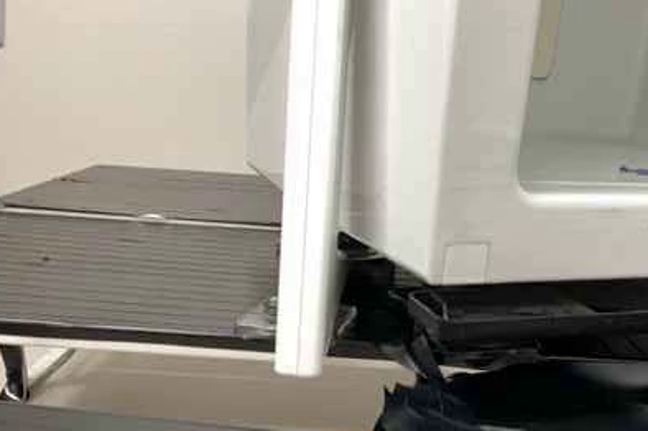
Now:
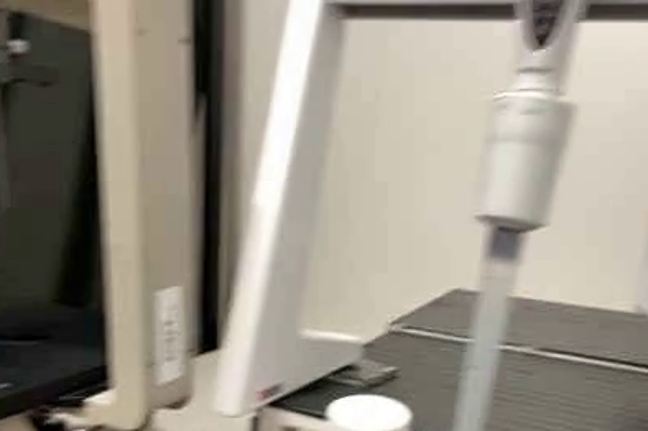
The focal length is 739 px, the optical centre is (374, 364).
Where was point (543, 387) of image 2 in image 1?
[143, 253]
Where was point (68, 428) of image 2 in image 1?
out of view
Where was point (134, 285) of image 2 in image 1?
out of view
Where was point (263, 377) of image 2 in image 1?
out of view
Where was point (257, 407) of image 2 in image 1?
out of view
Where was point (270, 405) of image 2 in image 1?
out of view
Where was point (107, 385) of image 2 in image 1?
out of view
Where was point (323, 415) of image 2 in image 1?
out of view
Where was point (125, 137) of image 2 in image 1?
out of view
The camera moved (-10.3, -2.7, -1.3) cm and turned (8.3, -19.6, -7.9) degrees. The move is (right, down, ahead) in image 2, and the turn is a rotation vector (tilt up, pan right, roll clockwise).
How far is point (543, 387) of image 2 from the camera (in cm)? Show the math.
Same point in image 1: (143, 253)
Lens distortion: small
With the camera's turn undone = (143, 253) rotated by (-8.3, 19.6, 7.9) degrees = (413, 352)
Parallax in x = 413 - 543 = -130 px
Pixels from centre = 413 - 374 = 39 px
Depth = (focal length × move right - pixels from centre × move ahead) / parallax = (739 × (-10.3) - 39 × (-1.3)) / (-130) = (-7611.7 - (-50.7)) / (-130) = -7561 / (-130) = 58.2 cm
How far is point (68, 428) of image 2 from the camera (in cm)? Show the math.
Same point in image 1: out of view, so can't triangulate
Depth ≈ 48.7 cm
